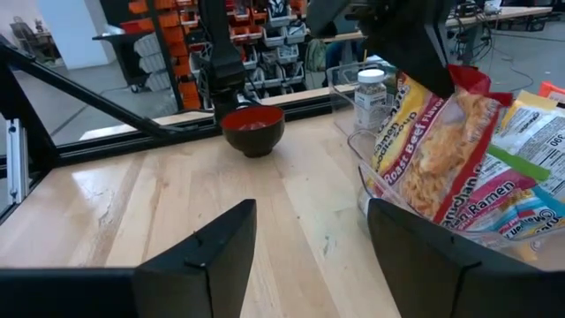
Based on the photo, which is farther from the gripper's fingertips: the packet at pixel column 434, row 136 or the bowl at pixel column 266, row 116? bowl
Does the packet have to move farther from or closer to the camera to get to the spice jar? farther
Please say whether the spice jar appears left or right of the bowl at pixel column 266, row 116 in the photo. right
